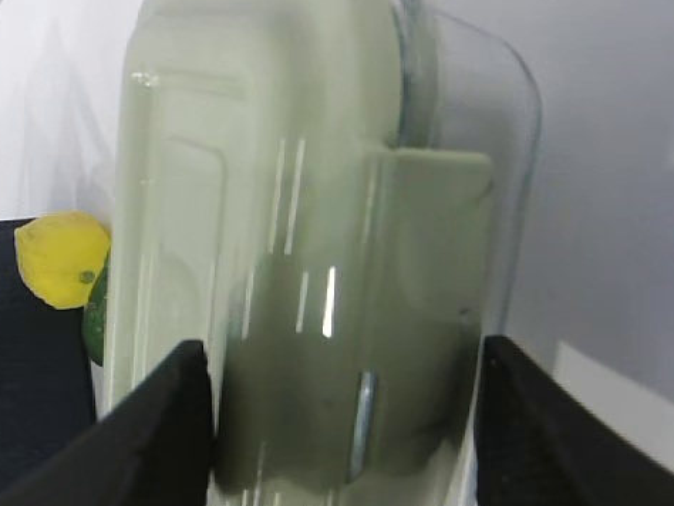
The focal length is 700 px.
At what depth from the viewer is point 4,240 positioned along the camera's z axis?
1.396ft

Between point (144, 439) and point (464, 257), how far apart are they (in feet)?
0.166

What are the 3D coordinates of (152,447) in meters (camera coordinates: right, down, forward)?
(-0.023, 0.024, 0.087)

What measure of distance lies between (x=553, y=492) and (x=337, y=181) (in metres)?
0.047

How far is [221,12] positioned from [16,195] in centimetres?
55.7

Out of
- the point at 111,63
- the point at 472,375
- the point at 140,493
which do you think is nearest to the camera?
the point at 140,493

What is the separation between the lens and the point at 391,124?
96 mm

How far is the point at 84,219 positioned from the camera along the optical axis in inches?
15.06

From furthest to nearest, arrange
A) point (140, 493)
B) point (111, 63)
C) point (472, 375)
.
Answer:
point (111, 63)
point (472, 375)
point (140, 493)

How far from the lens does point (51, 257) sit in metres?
0.359

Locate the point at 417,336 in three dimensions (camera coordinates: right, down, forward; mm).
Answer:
(12, 12, 101)

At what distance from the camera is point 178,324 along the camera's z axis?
0.140m

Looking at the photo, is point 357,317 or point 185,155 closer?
point 357,317

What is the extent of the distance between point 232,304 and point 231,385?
1.3 cm

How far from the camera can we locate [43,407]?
0.395 m

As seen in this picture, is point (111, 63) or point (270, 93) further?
point (111, 63)

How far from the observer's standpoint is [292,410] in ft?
0.334

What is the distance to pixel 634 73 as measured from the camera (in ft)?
0.405

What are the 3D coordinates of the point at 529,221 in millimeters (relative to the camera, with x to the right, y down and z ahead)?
(40, -7, 144)

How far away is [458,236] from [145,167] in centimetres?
7.6

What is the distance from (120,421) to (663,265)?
0.090m

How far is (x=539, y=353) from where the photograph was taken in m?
0.143

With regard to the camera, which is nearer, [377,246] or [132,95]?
[377,246]
